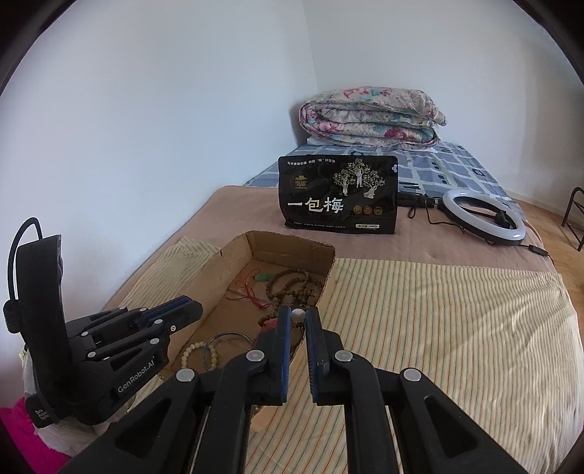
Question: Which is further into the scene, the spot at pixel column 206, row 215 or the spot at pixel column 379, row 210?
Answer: the spot at pixel column 206, row 215

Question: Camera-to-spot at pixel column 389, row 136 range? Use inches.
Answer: ~36.6 inches

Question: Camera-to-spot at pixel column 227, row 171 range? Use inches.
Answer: ~27.7 inches

